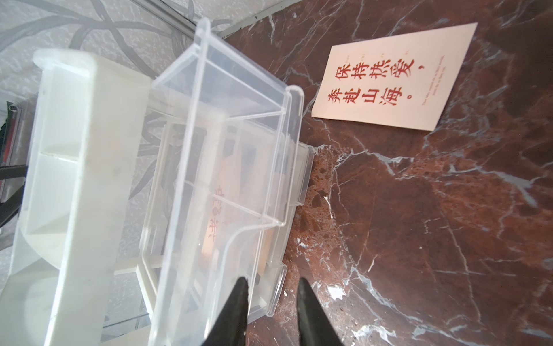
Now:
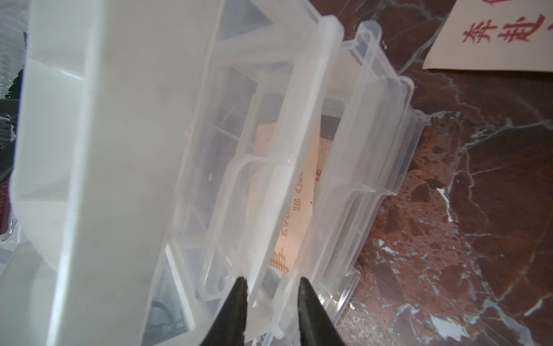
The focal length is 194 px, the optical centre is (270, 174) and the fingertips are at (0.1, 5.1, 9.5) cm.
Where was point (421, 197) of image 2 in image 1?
[317, 204]
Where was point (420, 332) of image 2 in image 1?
[323, 300]
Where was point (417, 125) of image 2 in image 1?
[311, 155]
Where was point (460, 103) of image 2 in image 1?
[330, 139]
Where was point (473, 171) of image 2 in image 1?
[339, 183]
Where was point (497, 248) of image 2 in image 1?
[353, 231]
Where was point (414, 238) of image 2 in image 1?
[315, 233]
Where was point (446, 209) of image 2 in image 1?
[329, 210]
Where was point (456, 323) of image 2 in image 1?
[339, 287]
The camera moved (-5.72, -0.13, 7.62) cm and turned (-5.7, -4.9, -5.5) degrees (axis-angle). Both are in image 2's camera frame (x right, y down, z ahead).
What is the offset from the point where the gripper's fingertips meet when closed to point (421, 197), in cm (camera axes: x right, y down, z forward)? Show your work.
Same point in image 1: (317, 204)
Lens distortion: small
Corrected for the turn = (317, 204) rotated by (5.7, 4.9, 5.5) degrees = (332, 190)
Disparity in x = 332 - 421 = -89 px
Pixels from centre = 332 - 270 = 62 px
Depth = (focal length * move right - pixels from centre * move ahead) / disparity = (194 * (-5.72) - 62 * 7.62) / (-89) = (-1109.68 - 472.44) / (-89) = -1582.12 / (-89) = 17.8 cm
Right of the camera = (x - centre x) * depth / focal length = (421 - 270) * 17.8 / 194 = 13.9 cm
Down from the camera = (y - centre y) * depth / focal length = (197 - 174) * 17.8 / 194 = 2.1 cm
Offset = (right, down, depth) - fingertips = (13.9, 2.1, 17.8) - (0.1, 5.1, 9.5) = (13.8, -3.0, 8.3) cm
Between the fingers? no
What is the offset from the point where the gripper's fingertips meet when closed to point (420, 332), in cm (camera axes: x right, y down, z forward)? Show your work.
Same point in image 1: (323, 300)
Lens distortion: small
Corrected for the turn = (323, 300) rotated by (5.7, 4.9, 5.5) degrees = (326, 282)
Disparity in x = 326 - 420 = -94 px
Pixels from centre = 326 - 270 = 56 px
Depth = (focal length * move right - pixels from centre * move ahead) / disparity = (194 * (-5.72) - 56 * 7.62) / (-94) = (-1109.68 - 426.72) / (-94) = -1536.4 / (-94) = 16.3 cm
Right of the camera ~ 12.7 cm
Down from the camera ~ 12.4 cm
Offset = (right, down, depth) - fingertips = (12.7, 12.4, 16.3) - (0.1, 5.1, 9.5) = (12.6, 7.3, 6.8) cm
Between the fingers? no
